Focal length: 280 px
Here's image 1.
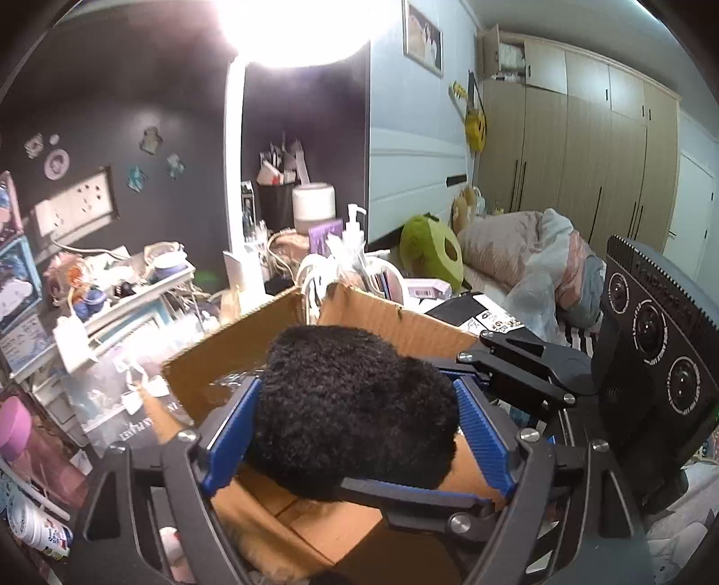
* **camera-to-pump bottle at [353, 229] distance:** 53.4 centimeters.
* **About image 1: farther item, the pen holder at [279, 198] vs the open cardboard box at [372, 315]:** The pen holder.
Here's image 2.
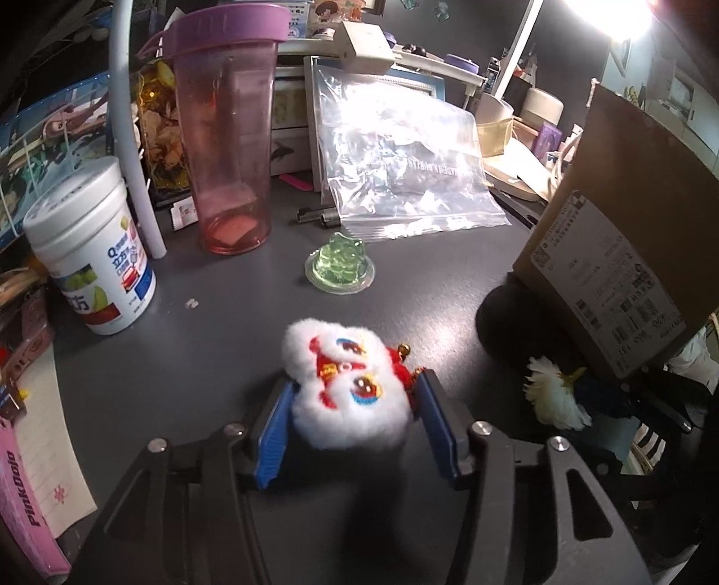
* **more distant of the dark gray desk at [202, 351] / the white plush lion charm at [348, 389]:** The dark gray desk.
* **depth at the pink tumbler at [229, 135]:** 12.2 centimeters.
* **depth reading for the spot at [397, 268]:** 19.9 centimeters.
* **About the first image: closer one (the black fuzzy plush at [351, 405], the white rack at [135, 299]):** The black fuzzy plush.
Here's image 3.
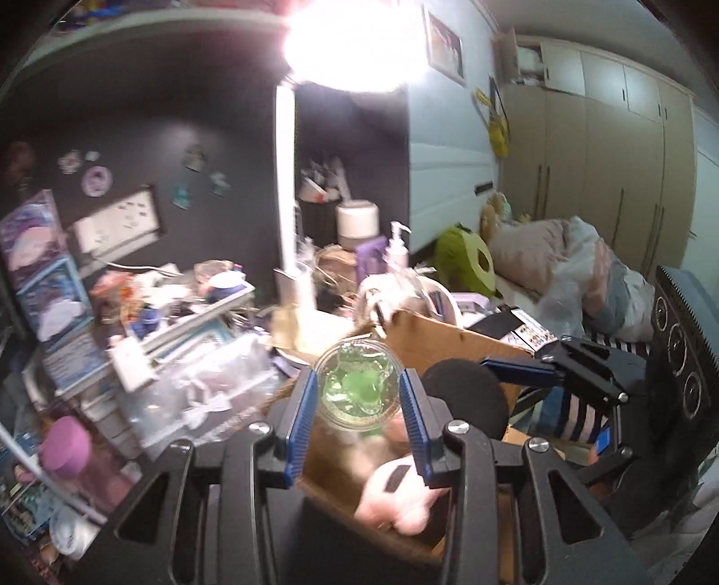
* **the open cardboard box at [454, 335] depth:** 24.3 centimeters.
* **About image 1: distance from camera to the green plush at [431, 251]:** 82.2 centimeters.
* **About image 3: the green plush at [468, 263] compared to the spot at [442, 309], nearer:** The spot at [442, 309].
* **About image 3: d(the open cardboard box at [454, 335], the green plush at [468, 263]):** 65.7 centimeters.
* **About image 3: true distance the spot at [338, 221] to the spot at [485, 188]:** 129.1 centimeters.
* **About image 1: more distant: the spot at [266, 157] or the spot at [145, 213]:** The spot at [266, 157].
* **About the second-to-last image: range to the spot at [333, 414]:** 9.4 centimeters.
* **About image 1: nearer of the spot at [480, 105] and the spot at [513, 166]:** The spot at [480, 105].
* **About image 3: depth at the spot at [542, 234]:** 97.7 centimeters.
